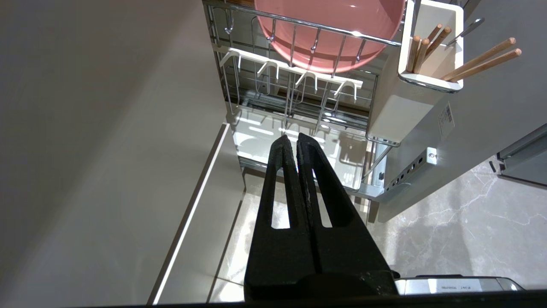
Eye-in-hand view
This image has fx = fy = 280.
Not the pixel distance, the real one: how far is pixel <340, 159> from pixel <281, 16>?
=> Around 0.445 m.
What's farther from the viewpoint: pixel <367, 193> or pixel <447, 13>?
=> Pixel <367, 193> is farther.
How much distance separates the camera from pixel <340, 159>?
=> Roughly 0.750 m from the viewpoint.
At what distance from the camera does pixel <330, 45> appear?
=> The depth is 0.430 m.
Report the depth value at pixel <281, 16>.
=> About 0.393 m from the camera.
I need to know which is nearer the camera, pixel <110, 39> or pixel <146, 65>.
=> Pixel <110, 39> is the nearer one.
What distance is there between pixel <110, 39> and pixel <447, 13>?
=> That's roughly 0.436 m.
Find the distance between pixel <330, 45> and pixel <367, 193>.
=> Somewhere around 0.436 m.
